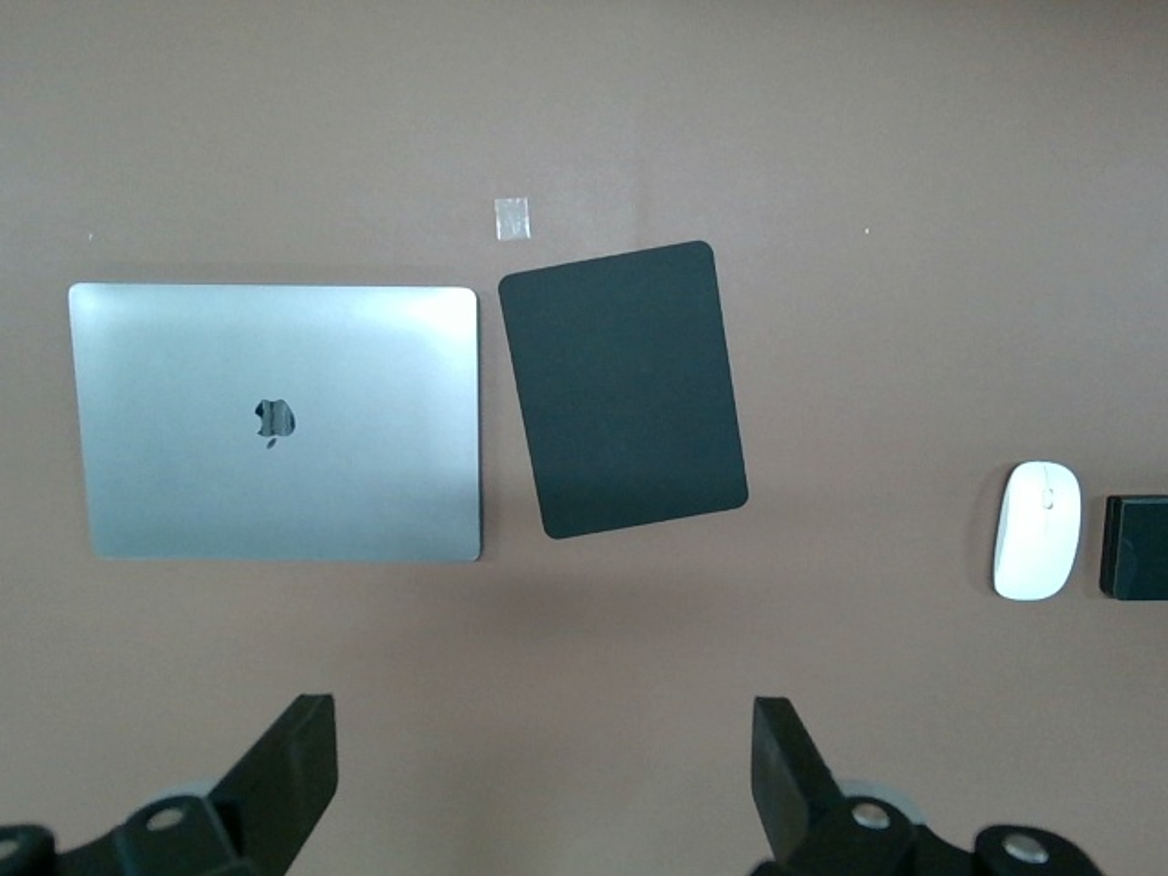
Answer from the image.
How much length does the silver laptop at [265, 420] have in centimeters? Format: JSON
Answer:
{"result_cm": 30.3}
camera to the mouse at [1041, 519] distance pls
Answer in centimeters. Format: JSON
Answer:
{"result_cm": 54.1}
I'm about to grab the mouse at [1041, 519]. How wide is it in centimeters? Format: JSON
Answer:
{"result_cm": 6.1}
